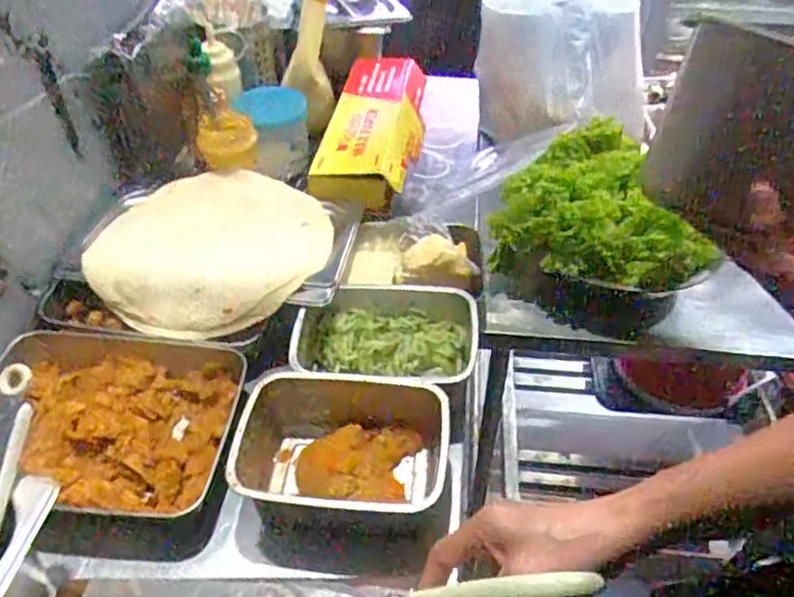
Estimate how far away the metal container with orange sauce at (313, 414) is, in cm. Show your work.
Edge pixels: (232, 439), (448, 456)
Actual size ≈ 20.1 cm
Size in pixels = √((448 − 232)² + (456 − 439)²) = 217 px
Focal length ≈ 640 px
Depth = focal length × actual size ÷ size in pixels = 640 × 20.1 ÷ 217 = 59.3 cm
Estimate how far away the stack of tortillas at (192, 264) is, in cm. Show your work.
Edge pixels: (81, 255), (329, 255)
Actual size ≈ 29.5 cm
Size in pixels = 329 − 81 = 248 px
Depth = focal length × actual size ÷ size in pixels = 640 × 29.5 ÷ 248 = 76.1 cm
